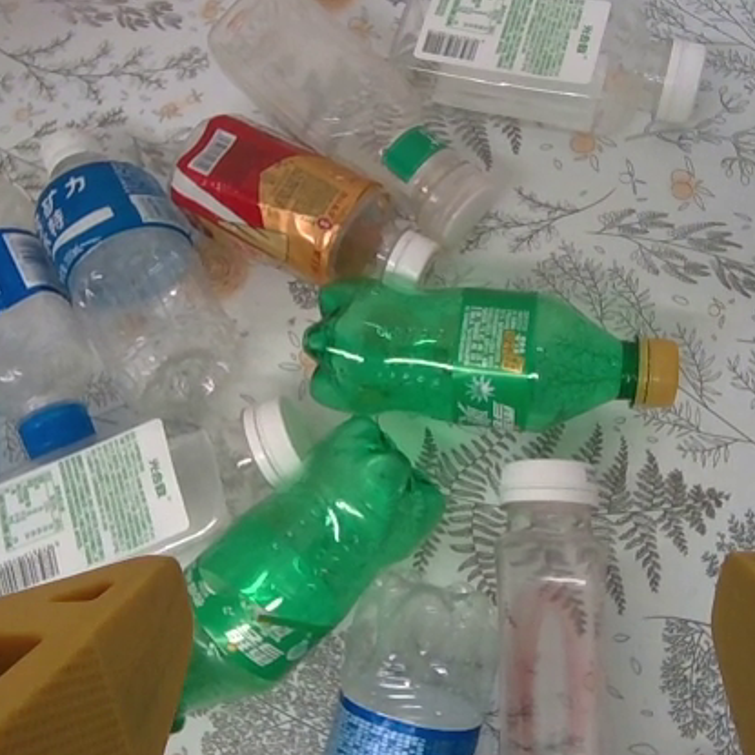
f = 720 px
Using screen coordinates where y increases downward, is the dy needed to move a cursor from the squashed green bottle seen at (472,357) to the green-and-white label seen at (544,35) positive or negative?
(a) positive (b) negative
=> b
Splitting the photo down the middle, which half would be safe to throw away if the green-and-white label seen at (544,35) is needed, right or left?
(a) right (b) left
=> b
